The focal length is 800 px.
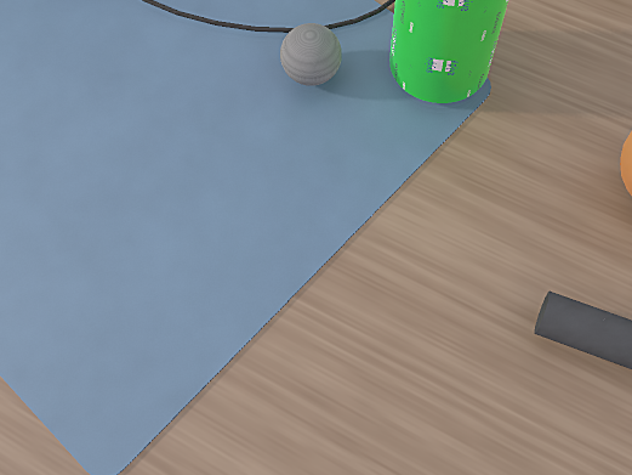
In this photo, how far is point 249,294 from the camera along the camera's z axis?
46.7 cm

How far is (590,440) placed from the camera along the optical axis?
431 mm

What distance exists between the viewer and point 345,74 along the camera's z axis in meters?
0.530

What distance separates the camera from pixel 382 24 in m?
0.547

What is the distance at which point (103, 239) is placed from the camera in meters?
0.483

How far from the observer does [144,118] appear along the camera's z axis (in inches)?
20.45
